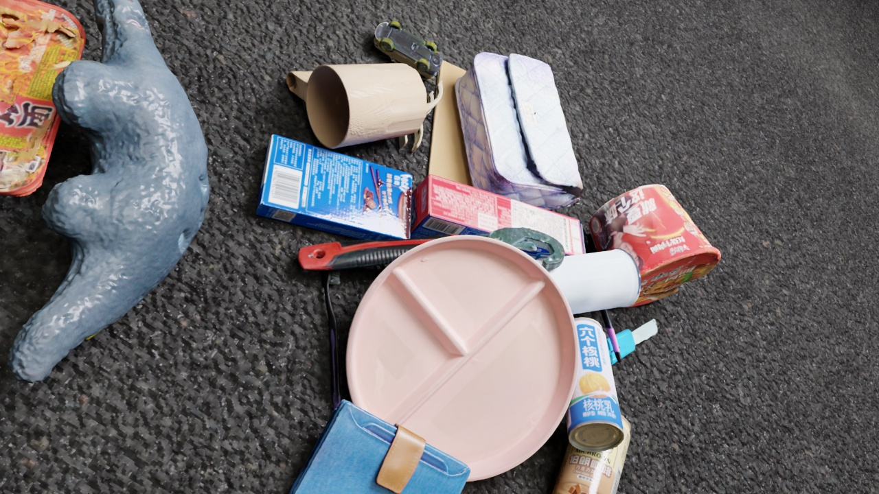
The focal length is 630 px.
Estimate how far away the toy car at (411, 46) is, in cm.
78.0
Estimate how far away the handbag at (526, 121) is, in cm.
77.5
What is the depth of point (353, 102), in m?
0.643
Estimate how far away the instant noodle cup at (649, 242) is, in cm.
77.6
